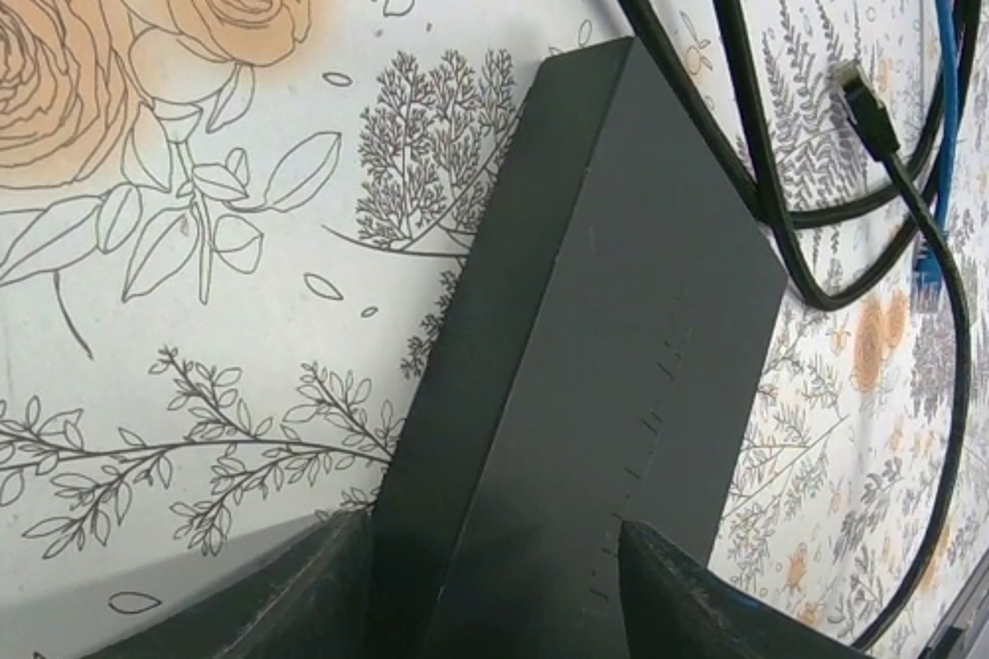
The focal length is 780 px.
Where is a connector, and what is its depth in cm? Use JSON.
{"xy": [867, 113], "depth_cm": 29.9}
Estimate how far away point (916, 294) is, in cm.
41.9
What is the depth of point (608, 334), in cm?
16.4
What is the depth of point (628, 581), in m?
0.135
